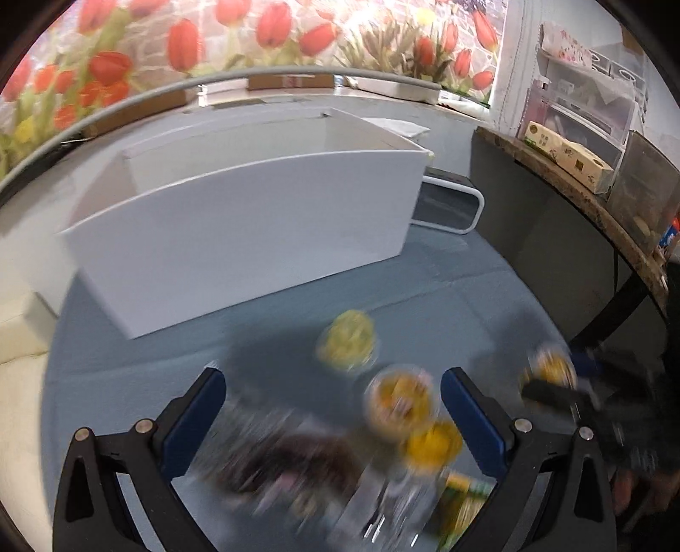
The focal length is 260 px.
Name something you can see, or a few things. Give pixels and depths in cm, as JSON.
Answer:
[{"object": "blurred snack bag", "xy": [293, 471], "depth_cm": 12.8}]

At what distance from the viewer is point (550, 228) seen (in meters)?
0.879

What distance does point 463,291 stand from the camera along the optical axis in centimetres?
24.8

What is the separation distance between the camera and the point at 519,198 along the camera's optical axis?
2.532ft

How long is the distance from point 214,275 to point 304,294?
0.080 m

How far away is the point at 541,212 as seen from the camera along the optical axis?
0.898 metres

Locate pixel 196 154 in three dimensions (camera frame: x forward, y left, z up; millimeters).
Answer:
(265, 177, 177)

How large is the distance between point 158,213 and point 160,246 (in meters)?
0.025

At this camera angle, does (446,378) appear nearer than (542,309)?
Yes

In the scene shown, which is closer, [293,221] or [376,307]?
[293,221]

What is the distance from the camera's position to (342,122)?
28.1cm

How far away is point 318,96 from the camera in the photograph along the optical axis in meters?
0.371

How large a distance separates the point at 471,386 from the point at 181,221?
17.7 cm

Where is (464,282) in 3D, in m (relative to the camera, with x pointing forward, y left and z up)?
(0.257, -0.139, 0.012)

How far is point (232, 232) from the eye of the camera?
16.3 cm

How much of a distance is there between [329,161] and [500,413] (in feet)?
0.545

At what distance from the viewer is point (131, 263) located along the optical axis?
0.444 feet

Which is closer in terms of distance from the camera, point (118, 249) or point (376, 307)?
point (118, 249)
